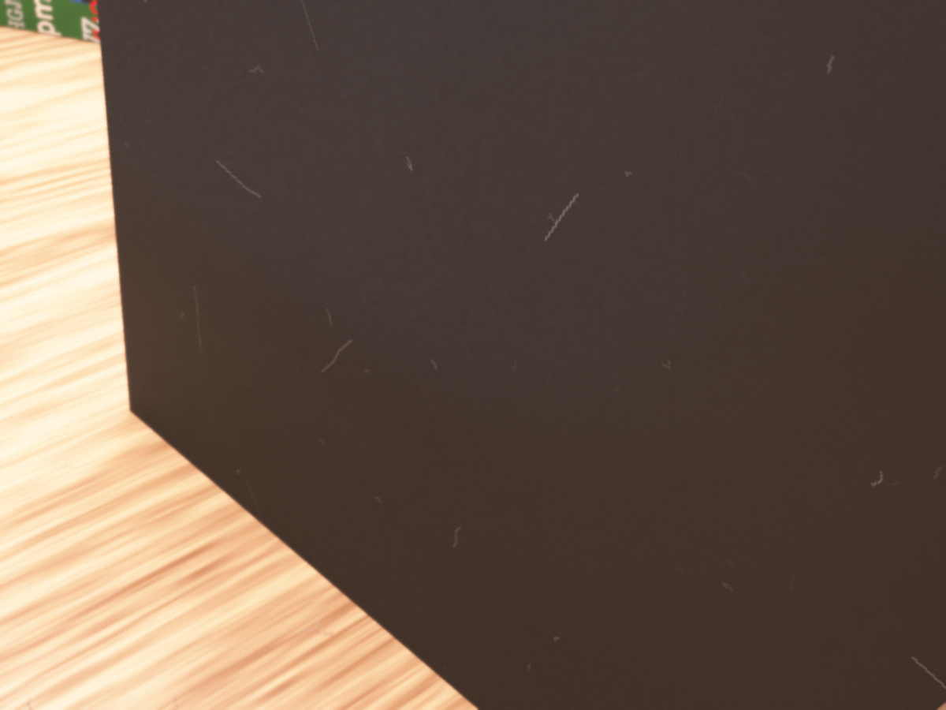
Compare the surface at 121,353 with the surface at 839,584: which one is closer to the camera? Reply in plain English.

The surface at 839,584 is in front.

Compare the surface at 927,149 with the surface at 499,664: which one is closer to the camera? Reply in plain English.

The surface at 927,149 is in front.

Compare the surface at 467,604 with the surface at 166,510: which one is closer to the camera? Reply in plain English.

The surface at 467,604 is in front.

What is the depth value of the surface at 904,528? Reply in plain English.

Maybe 15.0 cm.

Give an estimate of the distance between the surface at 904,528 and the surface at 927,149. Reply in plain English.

~5.8 cm

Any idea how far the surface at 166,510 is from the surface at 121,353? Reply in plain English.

It's about 6.0 cm.

